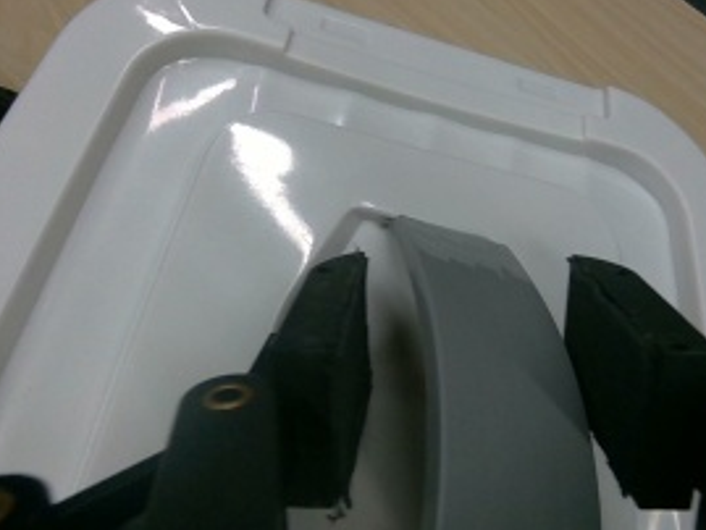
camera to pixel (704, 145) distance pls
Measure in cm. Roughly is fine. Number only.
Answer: 31
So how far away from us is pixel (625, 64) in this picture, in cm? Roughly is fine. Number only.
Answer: 34
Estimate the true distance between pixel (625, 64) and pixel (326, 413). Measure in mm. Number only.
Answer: 353
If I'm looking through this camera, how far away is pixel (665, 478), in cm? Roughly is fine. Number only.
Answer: 7
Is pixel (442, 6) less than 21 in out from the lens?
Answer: Yes
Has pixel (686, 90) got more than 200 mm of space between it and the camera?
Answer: Yes
